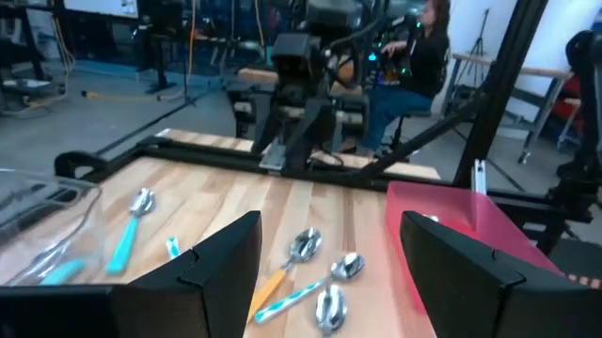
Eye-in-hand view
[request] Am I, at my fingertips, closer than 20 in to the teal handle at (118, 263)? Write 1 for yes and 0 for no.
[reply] 1
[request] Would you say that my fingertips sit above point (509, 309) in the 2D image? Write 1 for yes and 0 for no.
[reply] 1.
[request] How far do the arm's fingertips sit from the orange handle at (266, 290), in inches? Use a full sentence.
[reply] The separation between the fingertips and the orange handle at (266, 290) measures 12.4 in.
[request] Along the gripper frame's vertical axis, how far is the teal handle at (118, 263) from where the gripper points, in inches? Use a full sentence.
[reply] The up/down offset of the teal handle at (118, 263) from the tool axis, in the gripper's frame, is 7.5 in down.
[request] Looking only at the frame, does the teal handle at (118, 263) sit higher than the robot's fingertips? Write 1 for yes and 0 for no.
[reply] 0.
